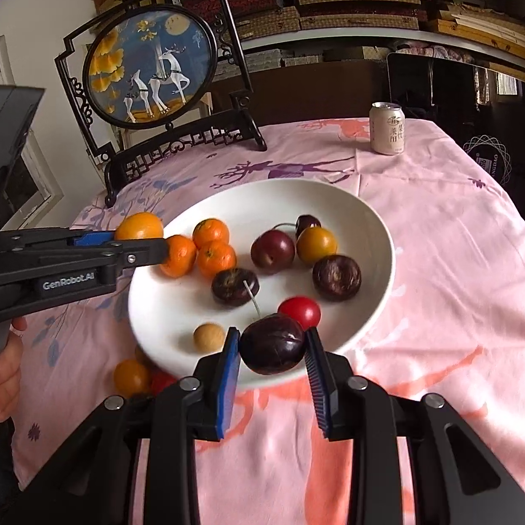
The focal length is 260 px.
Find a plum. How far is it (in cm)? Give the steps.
Position in the image: (272, 345)
Endpoints: (261, 318), (284, 371)
Span in pixels = √((284 - 261)² + (371 - 318)²) = 58 px
True span ≈ 2.6 cm
Depth = focal length · true span / span in pixels = 260 · 2.6 / 58 = 11.7 cm
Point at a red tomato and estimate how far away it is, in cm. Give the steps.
Position in the image: (302, 309)
Endpoints: (286, 299), (318, 322)
Span in pixels = √((318 - 286)² + (322 - 299)²) = 39 px
True span ≈ 2.8 cm
Depth = focal length · true span / span in pixels = 260 · 2.8 / 39 = 18.7 cm
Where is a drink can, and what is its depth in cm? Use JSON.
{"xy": [386, 117], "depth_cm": 34.6}
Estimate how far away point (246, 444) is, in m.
0.15
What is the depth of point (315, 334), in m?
0.11
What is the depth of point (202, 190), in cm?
39.7
